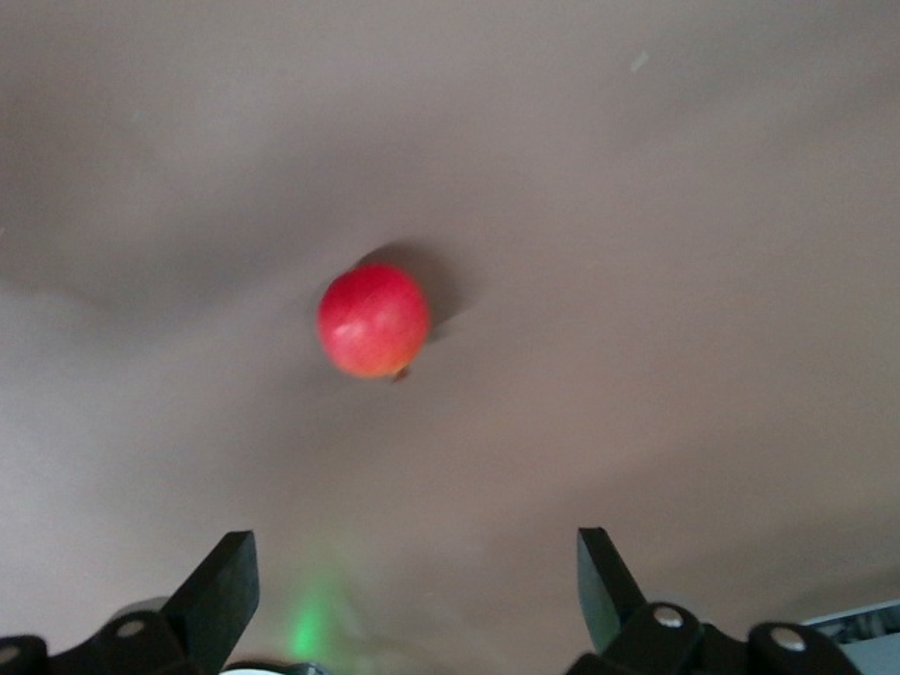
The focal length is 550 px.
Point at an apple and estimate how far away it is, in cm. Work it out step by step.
Position in the image: (373, 321)
Edge pixels: (341, 369), (405, 272)
Size in pixels = √((405 - 341)² + (369 - 272)²) = 116 px
Actual size ≈ 8.1 cm
Depth = focal length × actual size / size in pixels = 550 × 8.1 / 116 = 38.4 cm
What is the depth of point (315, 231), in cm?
38.7
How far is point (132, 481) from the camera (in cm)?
54.4
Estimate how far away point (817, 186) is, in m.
0.357
